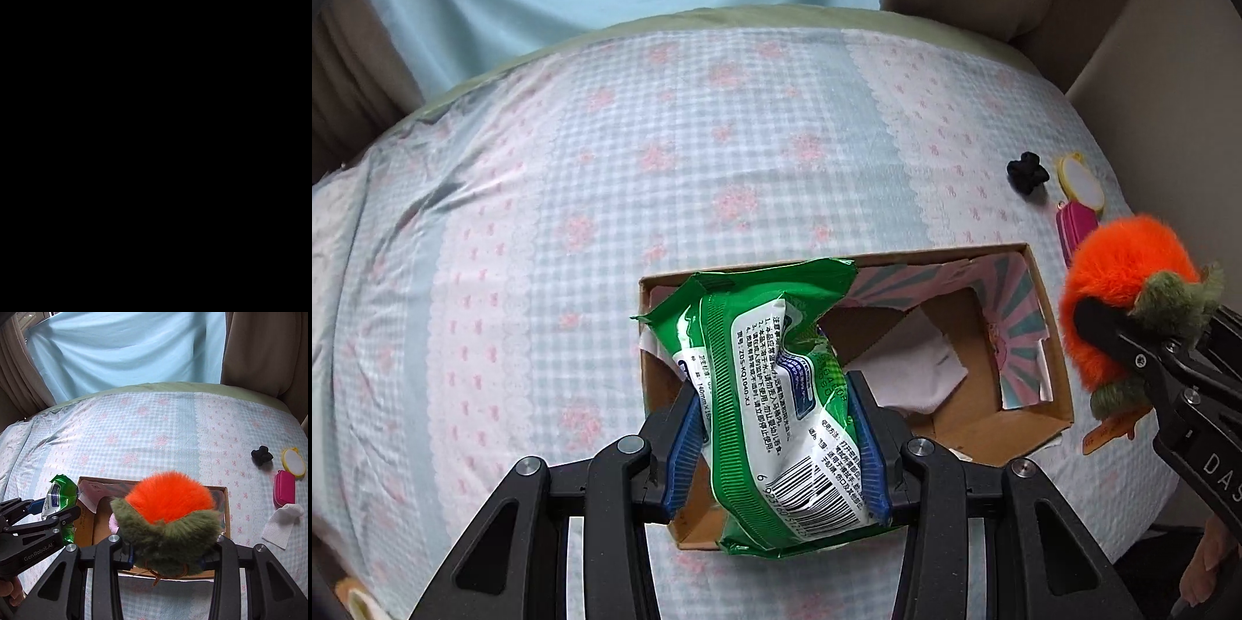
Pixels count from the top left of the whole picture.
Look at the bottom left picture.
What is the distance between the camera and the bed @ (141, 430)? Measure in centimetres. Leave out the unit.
47.8
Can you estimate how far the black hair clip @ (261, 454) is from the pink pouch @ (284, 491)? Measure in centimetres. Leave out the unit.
12.4
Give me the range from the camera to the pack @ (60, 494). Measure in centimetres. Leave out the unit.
15.8
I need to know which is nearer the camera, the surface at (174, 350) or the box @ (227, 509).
box @ (227, 509)
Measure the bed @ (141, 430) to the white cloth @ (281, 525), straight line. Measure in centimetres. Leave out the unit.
52.4
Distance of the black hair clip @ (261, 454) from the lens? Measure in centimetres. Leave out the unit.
32.8
